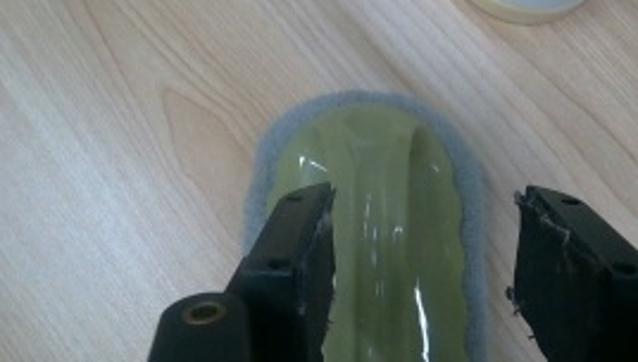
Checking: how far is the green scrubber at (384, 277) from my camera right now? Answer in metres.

0.143 metres

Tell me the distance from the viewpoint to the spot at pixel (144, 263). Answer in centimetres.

19.0 centimetres

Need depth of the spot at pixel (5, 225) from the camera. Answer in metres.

0.196 metres

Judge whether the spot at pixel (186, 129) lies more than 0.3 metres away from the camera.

no

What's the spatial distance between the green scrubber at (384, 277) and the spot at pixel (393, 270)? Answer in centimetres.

0.3 centimetres

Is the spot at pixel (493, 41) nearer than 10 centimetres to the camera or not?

no

